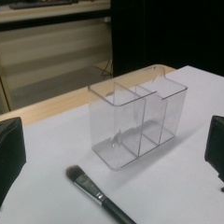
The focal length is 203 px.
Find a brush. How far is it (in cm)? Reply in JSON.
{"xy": [95, 192], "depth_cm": 23.2}
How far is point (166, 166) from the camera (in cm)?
27.0
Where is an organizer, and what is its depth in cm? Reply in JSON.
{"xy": [137, 119], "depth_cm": 24.0}
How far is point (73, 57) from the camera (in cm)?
162.9
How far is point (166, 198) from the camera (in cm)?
23.0
